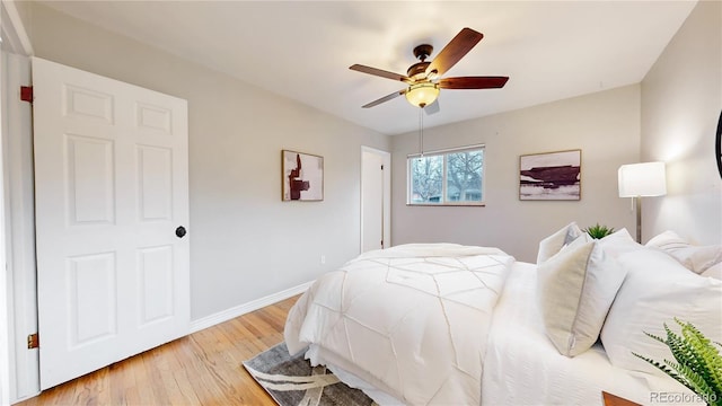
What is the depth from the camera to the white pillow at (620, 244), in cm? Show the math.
Opposite edges: (598, 240), (642, 248)
Physical size across the view ≈ 25.2 cm
Apparent size = √((642 - 598)² + (248 - 240)²) = 45 px
Focal length ≈ 260 px
Depth = focal length · physical size / apparent size = 260 · 25.2 / 45 = 145.6 cm
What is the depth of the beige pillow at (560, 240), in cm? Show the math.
Opposite edges: (536, 261), (580, 228)
Physical size across the view ≈ 35.8 cm
Apparent size = √((580 - 536)² + (261 - 228)²) = 55 px
Depth = focal length · physical size / apparent size = 260 · 35.8 / 55 = 169.2 cm
